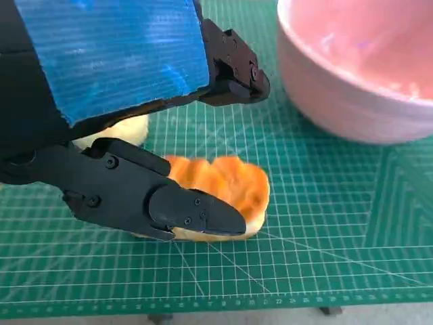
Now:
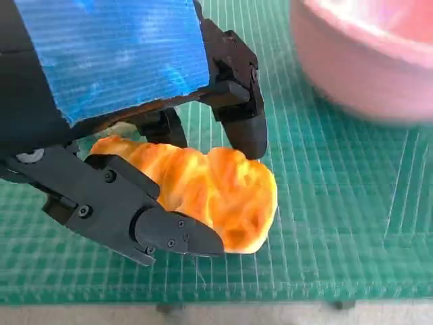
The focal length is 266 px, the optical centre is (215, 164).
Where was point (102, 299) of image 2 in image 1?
[109, 311]
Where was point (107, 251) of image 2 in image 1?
[113, 266]
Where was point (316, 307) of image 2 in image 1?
[304, 312]
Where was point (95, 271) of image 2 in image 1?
[102, 286]
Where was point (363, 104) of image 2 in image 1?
[341, 130]
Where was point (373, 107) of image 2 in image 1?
[349, 133]
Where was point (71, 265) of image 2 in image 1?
[79, 280]
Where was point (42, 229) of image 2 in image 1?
[51, 246]
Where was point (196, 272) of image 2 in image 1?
[195, 284]
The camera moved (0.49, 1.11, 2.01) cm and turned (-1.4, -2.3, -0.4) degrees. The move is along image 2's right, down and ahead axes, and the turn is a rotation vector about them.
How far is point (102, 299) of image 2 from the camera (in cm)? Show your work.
Same point in image 1: (109, 311)
Lens distortion: small
With the camera's turn undone = (109, 311) rotated by (1.4, 2.3, 0.4) degrees = (121, 300)
Disparity in x = 121 − 102 = 19 px
Pixels from centre = 121 − 215 = -94 px
Depth = (focal length × move right − pixels from centre × move ahead) / disparity = (266 × 0.49 − (-94) × 2.01) / 19 = (130.34 − (-188.94)) / 19 = 319.28 / 19 = 16.8 cm
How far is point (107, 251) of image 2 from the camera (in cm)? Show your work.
Same point in image 1: (113, 266)
Lens distortion: small
With the camera's turn undone = (113, 266) rotated by (1.4, 2.3, 0.4) degrees = (125, 257)
Disparity in x = 125 − 107 = 18 px
Pixels from centre = 125 − 215 = -90 px
Depth = (focal length × move right − pixels from centre × move ahead) / disparity = (266 × 0.49 − (-90) × 2.01) / 18 = (130.34 − (-180.9)) / 18 = 311.24 / 18 = 17.3 cm
